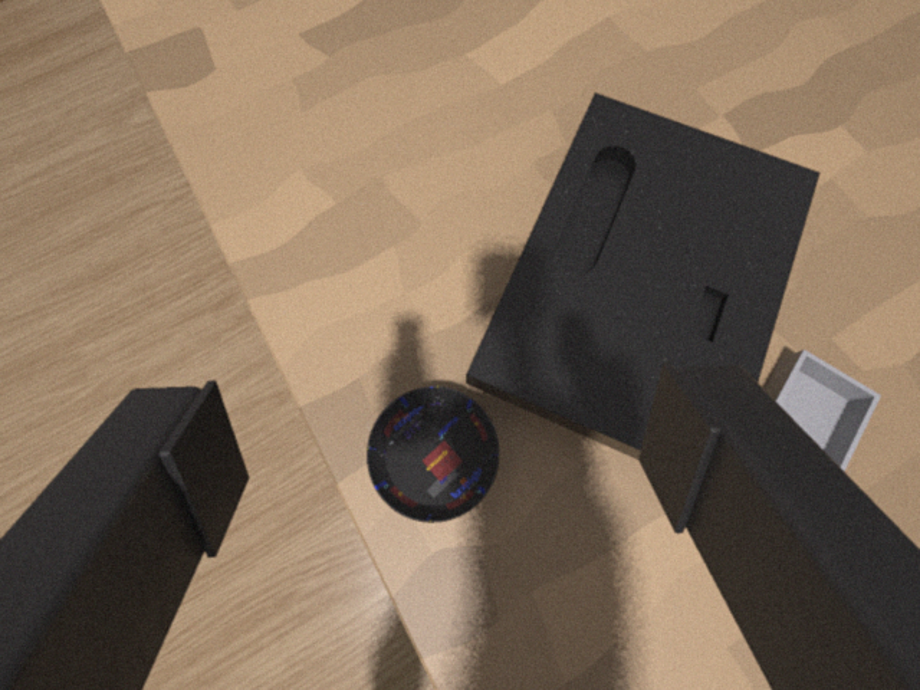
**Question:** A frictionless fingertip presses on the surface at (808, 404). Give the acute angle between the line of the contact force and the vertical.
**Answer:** 0 deg.

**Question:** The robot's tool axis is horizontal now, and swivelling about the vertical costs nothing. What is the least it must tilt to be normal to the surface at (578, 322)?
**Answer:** 90 deg.

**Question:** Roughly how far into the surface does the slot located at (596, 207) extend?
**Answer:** 1.3 cm.

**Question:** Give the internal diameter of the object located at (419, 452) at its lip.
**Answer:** 6.9 cm.

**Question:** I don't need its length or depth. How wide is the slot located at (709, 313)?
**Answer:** 1.3 cm.

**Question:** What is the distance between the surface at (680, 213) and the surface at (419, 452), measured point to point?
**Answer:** 20.7 cm.

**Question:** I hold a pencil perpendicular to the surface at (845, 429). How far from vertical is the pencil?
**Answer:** 89 deg.

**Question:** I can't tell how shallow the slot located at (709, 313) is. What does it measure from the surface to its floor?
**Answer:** 0.7 cm.

